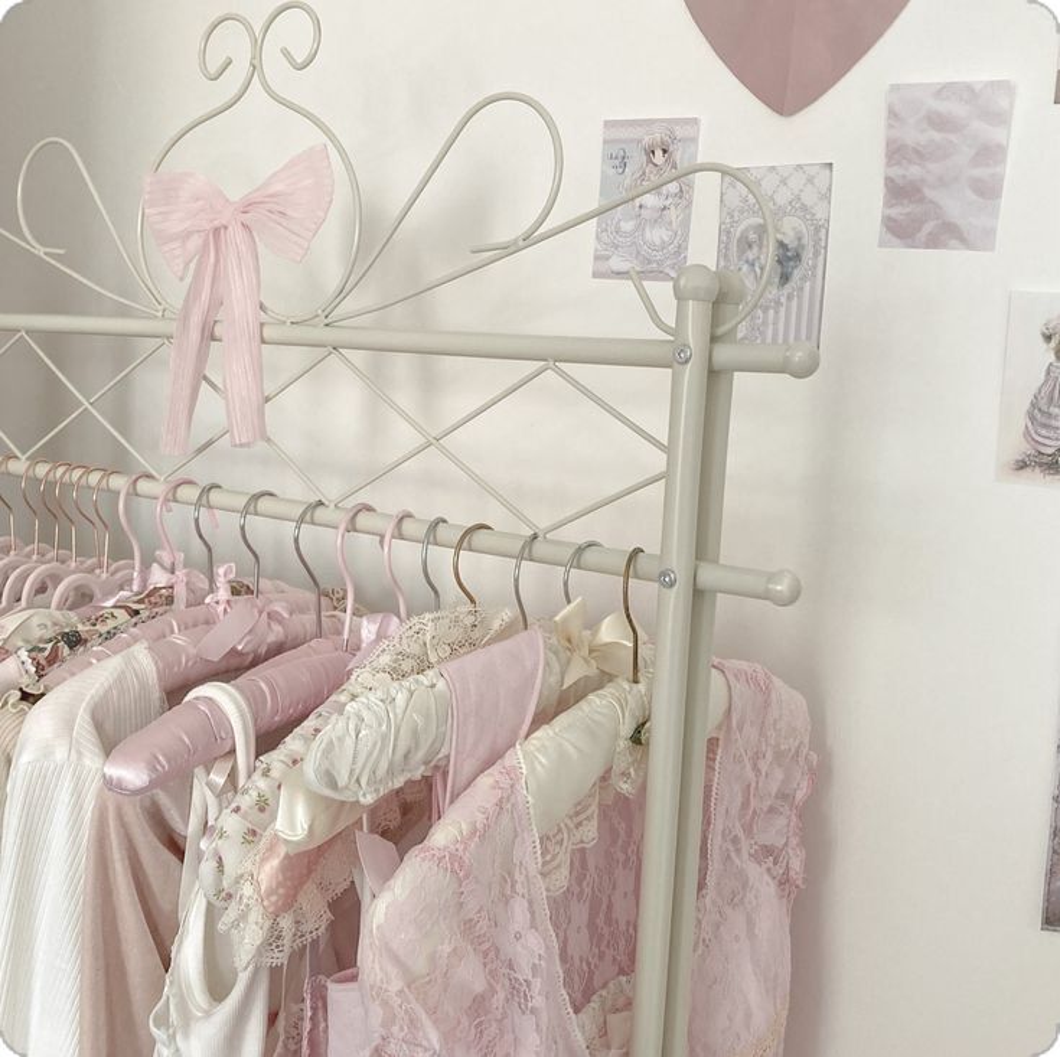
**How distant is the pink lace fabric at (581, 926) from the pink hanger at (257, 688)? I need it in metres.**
0.30

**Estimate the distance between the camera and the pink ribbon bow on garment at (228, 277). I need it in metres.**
1.57

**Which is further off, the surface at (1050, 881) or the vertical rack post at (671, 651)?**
surface at (1050, 881)

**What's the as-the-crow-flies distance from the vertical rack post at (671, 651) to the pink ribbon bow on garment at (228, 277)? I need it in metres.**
0.52

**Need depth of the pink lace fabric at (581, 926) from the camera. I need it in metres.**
1.42

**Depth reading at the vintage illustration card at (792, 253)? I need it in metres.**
1.63

